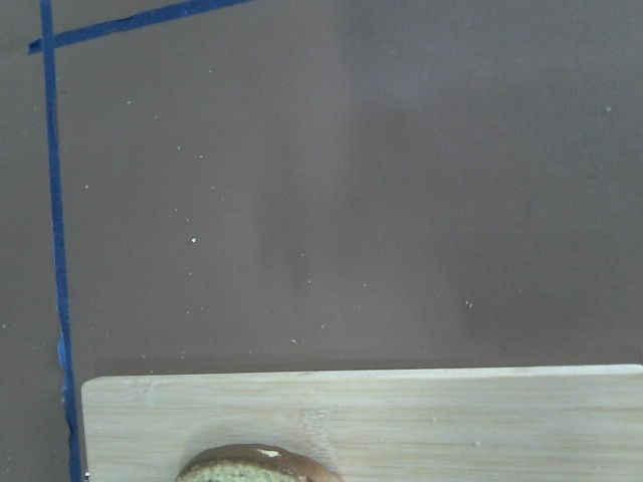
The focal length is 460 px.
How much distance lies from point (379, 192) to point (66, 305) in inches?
9.40

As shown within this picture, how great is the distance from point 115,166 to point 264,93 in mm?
119

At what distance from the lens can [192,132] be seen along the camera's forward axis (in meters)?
0.307

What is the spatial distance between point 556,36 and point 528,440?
0.214 metres

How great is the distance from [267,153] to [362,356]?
13.9 centimetres

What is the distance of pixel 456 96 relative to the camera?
263 millimetres

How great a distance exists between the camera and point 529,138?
253 mm

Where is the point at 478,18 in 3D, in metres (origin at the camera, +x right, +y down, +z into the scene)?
(0.087, -0.124, 0.259)

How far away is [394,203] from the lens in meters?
0.273

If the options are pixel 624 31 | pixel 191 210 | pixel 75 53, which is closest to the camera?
pixel 624 31

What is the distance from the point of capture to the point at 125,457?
30.4cm

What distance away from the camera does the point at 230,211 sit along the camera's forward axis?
30.1 centimetres

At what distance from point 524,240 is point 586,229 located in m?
0.031

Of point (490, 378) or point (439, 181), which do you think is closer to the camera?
point (490, 378)

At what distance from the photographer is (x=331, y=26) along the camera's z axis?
0.282m

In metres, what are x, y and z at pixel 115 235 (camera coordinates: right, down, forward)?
(-0.145, -0.003, 0.324)

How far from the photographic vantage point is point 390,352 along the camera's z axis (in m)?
0.273

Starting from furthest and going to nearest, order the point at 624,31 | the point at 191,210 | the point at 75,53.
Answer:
the point at 75,53 > the point at 191,210 > the point at 624,31

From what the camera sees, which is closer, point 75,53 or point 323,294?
point 323,294

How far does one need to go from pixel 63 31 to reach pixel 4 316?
0.710ft

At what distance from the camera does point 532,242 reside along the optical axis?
253 mm

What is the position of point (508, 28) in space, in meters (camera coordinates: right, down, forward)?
(0.102, -0.116, 0.255)

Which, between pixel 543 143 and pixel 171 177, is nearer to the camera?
pixel 543 143
